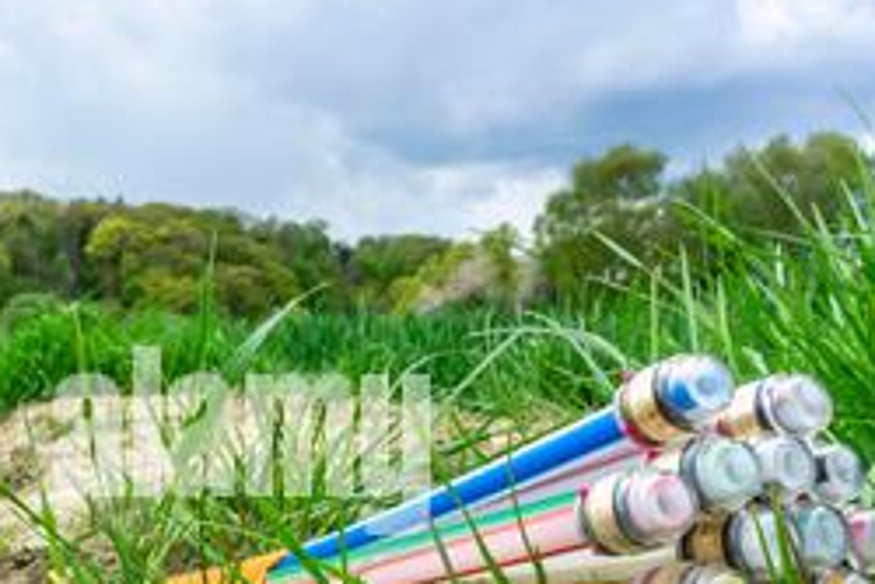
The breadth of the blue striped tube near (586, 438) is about 1.2 centimeters.
